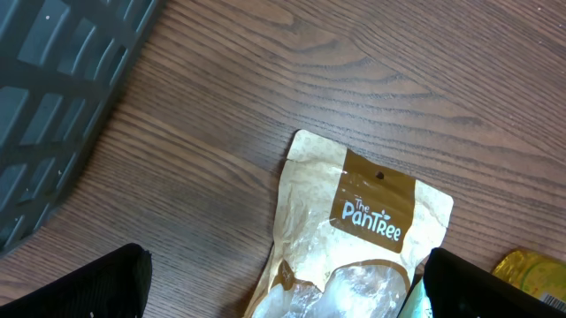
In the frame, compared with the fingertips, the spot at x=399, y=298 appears lower.
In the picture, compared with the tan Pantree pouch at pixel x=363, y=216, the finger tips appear lower.
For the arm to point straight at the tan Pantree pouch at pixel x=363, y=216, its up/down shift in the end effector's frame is 6.0 cm down.
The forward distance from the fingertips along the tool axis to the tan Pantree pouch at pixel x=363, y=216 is 10.3 cm.
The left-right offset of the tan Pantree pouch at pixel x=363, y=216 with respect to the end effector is 6.0 cm right.
